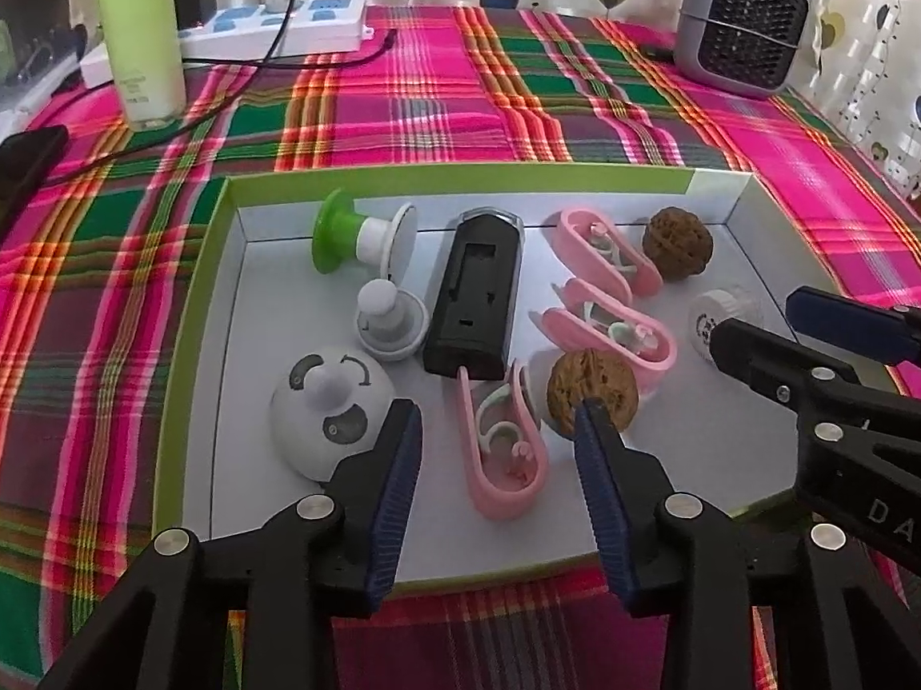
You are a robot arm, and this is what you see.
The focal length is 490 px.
Would you mind estimating how wide the black rectangular case at (475, 296) is in centimetres? -> The real width of the black rectangular case at (475, 296) is roughly 2.6 centimeters.
How far does the camera sit from the grey knobbed cap at (390, 318) in centimetres? -> The range from the camera to the grey knobbed cap at (390, 318) is 15.2 centimeters.
camera to the black rectangular case at (475, 296) distance pls
(in centimetres) -> The distance between the lens and the black rectangular case at (475, 296) is 16.1 centimeters.
